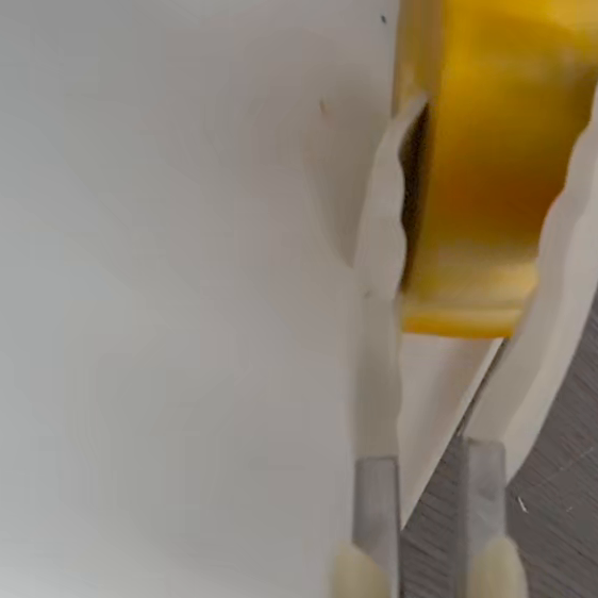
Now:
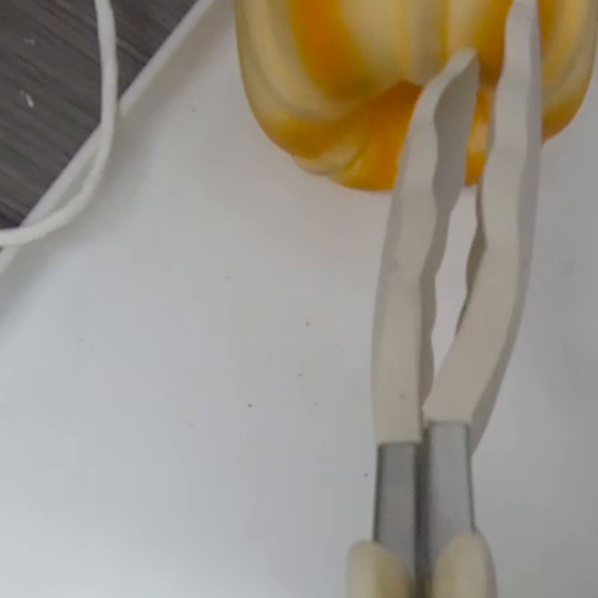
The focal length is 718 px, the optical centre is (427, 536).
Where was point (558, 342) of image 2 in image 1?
[236, 206]
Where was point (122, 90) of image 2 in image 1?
out of view
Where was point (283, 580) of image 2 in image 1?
out of view
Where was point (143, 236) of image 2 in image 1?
out of view
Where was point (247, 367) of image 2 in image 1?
out of view
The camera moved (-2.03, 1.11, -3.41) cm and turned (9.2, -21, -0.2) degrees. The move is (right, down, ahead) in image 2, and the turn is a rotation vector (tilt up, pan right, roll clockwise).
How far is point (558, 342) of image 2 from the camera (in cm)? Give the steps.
In image 1: (236, 206)
Lens distortion: small, but non-square pixels can throw off triangulation
Depth ≈ 23.8 cm
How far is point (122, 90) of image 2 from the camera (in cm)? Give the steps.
In image 1: out of view, so can't triangulate
Depth ≈ 20.4 cm
